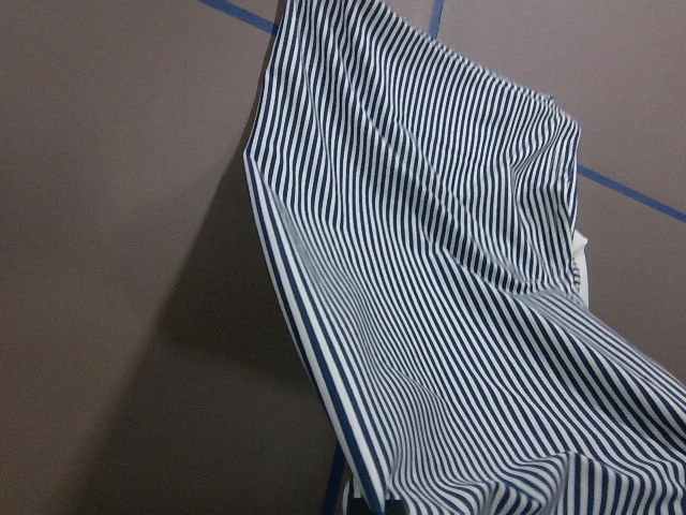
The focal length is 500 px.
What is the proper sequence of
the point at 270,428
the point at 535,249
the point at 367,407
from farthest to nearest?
the point at 535,249, the point at 270,428, the point at 367,407

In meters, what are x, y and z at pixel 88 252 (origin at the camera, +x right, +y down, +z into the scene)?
(-0.155, -0.005, 0.303)

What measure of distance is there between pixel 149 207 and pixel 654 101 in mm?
511

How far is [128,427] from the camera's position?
29.7 centimetres

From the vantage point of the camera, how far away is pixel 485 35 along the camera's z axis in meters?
0.445

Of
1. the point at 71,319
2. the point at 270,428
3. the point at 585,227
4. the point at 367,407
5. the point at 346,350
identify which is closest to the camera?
the point at 367,407

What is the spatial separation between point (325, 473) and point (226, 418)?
0.256ft

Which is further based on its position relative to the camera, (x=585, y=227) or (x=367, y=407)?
(x=585, y=227)

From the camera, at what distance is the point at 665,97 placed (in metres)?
0.528

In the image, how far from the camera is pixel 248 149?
0.345 meters

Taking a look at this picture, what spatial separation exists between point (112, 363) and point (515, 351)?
27.4cm

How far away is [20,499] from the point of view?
27.3 centimetres

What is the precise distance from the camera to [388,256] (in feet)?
1.211

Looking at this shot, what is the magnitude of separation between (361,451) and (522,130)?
36.2 cm

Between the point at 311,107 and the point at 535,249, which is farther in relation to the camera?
the point at 535,249

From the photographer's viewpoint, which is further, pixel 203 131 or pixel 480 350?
pixel 480 350

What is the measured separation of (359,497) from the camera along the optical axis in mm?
155

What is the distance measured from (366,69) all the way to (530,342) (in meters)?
0.241

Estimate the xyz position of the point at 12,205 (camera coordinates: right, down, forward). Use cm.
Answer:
(-19.4, -3.2, 29.0)

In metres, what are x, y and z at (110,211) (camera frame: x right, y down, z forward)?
(-0.145, -0.030, 0.310)

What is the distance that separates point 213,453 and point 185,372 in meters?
0.053

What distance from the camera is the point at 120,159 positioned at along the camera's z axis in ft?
1.037

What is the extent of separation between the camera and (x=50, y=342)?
289 millimetres
